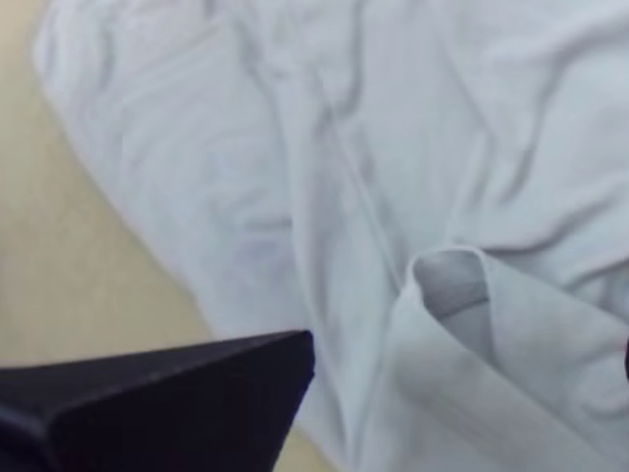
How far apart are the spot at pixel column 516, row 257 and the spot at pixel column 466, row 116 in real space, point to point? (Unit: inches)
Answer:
approximately 2.1 in
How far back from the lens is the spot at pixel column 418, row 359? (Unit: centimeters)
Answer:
approximately 14.7 cm
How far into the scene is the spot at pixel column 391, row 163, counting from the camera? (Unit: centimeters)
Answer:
approximately 19.2 cm
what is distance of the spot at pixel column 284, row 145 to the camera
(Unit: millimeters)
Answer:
approximately 220 mm
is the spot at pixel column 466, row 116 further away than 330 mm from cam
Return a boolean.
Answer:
false
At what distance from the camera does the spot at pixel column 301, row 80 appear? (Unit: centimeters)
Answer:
approximately 22.3 cm
